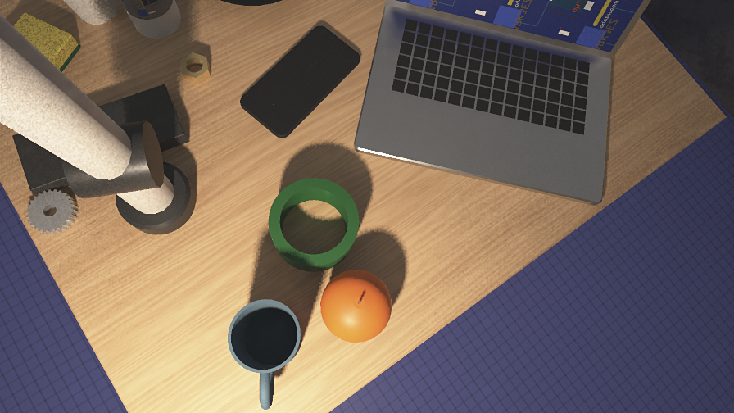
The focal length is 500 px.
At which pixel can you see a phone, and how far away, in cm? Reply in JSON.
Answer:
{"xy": [300, 81], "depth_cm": 64.3}

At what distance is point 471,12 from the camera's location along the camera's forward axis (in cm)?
67.5

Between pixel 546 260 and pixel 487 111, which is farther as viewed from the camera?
pixel 546 260

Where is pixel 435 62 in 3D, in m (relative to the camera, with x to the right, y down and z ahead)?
(0.092, -0.193, 0.667)

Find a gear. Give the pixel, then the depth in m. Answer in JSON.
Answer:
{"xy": [44, 207], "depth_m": 0.563}

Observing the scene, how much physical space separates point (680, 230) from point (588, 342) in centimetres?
45.3

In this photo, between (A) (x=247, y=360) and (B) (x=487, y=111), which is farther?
(B) (x=487, y=111)

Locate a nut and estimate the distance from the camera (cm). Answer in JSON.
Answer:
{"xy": [193, 61], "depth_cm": 63.5}

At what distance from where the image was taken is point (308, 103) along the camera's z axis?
636 mm

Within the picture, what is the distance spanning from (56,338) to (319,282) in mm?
968

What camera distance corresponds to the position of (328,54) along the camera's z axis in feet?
2.158

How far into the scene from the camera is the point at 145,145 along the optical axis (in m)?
0.436

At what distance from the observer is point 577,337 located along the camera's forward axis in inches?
53.01

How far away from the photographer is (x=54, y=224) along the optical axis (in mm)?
559

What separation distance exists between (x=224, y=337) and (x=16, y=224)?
3.379 ft

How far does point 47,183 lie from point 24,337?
870 millimetres

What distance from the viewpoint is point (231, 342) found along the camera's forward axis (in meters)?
0.464

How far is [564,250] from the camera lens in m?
1.409

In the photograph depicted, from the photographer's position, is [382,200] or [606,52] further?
[606,52]

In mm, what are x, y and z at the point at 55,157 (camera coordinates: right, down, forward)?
(-356, -56, 567)
